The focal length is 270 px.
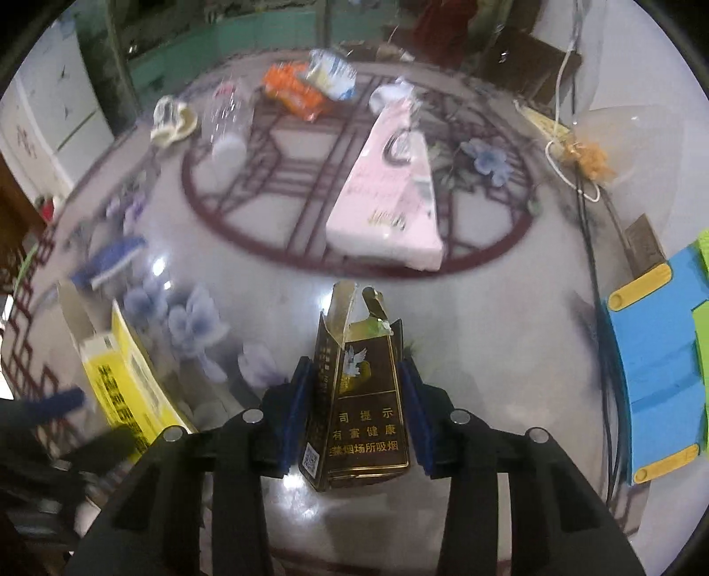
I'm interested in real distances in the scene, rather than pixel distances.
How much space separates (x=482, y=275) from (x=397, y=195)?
0.300ft

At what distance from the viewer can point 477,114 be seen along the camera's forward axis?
0.330 metres

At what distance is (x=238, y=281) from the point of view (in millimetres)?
180

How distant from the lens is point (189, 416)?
13.8cm

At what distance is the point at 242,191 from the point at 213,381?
0.537ft

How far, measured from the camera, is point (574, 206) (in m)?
0.258

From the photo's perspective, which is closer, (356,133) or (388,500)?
(388,500)

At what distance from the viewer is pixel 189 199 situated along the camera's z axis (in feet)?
0.690

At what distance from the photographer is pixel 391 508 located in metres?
0.125

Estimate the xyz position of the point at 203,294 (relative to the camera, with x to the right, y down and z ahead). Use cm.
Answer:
(-10.8, -0.3, 17.3)

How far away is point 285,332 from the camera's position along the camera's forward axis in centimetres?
16.7

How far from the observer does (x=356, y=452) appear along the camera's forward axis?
0.100 m

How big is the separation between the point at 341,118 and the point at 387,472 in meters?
0.344

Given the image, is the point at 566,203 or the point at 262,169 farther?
the point at 566,203

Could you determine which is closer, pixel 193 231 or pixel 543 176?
pixel 193 231

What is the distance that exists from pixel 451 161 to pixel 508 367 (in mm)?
218

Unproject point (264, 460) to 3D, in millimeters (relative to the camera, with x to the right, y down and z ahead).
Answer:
(-25, 44, 62)

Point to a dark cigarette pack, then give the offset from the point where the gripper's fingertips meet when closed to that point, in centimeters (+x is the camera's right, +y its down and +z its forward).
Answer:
(359,407), offset (0.0, 0.8, -2.3)
